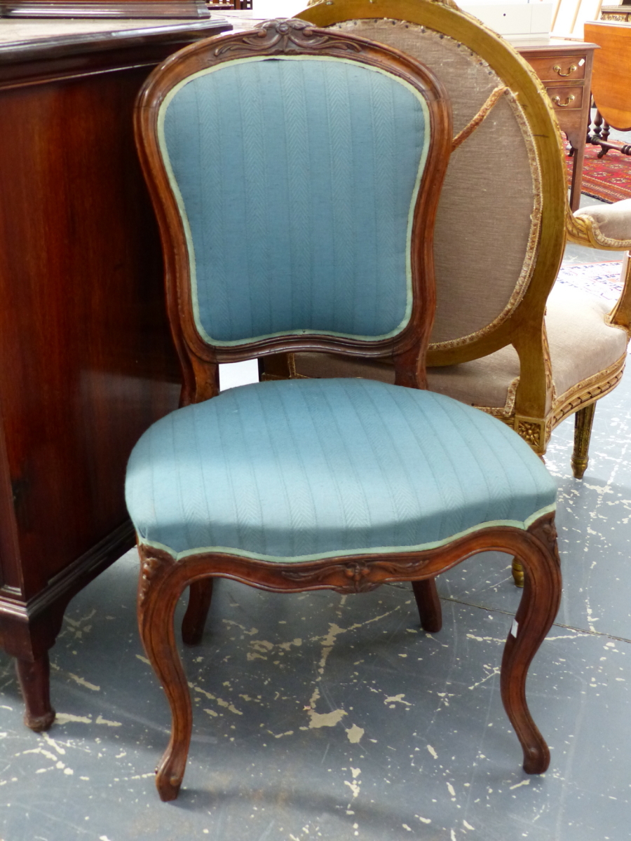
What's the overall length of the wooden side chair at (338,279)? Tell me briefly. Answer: Measured along its longest side, the wooden side chair at (338,279) is about 0.98 m.
